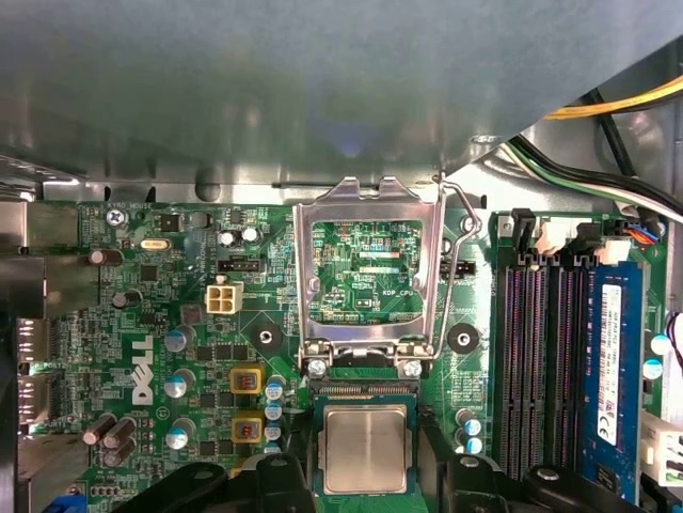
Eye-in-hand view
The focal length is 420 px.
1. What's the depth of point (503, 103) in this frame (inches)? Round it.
3
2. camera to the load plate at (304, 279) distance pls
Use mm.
149
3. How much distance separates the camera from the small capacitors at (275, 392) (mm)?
151
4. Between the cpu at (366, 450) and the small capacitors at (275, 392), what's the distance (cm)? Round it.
4
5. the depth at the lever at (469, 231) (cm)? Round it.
16
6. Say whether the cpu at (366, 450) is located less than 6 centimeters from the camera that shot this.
no
